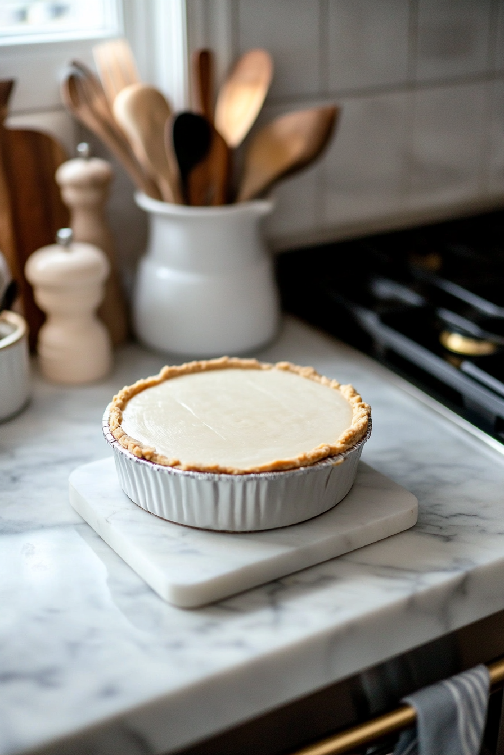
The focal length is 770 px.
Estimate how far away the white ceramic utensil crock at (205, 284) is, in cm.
94.7
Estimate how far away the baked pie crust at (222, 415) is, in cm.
65.6
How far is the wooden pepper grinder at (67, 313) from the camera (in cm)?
89.7
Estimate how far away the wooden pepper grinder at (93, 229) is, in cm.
94.9
